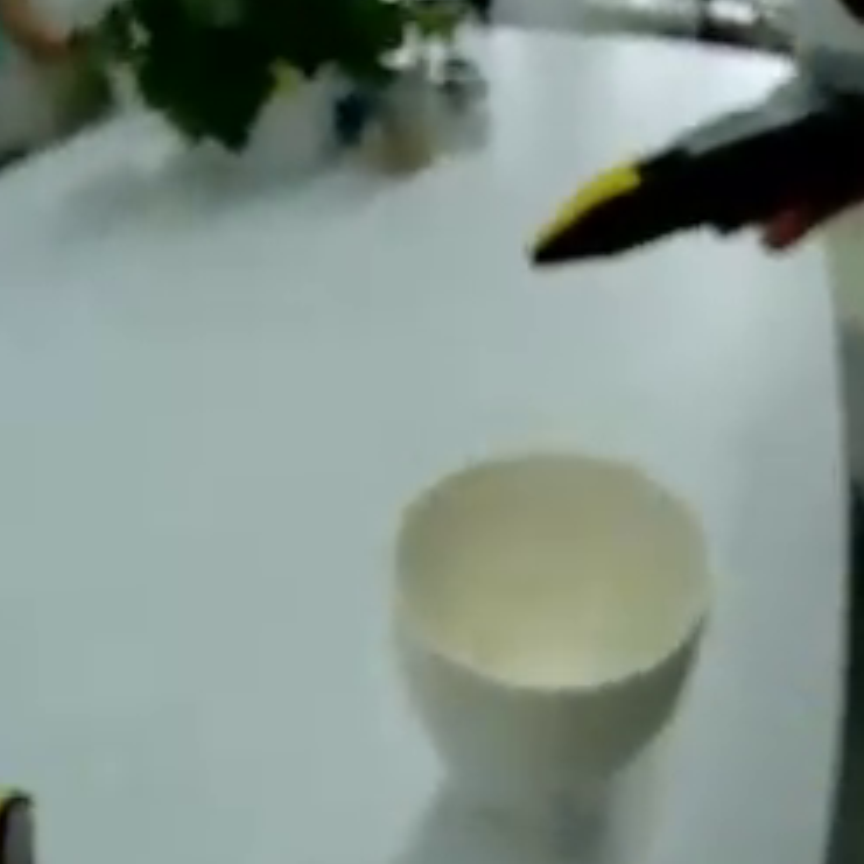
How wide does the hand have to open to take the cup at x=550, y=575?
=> Roughly 69 millimetres.
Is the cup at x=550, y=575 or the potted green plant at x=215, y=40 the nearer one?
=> The cup.
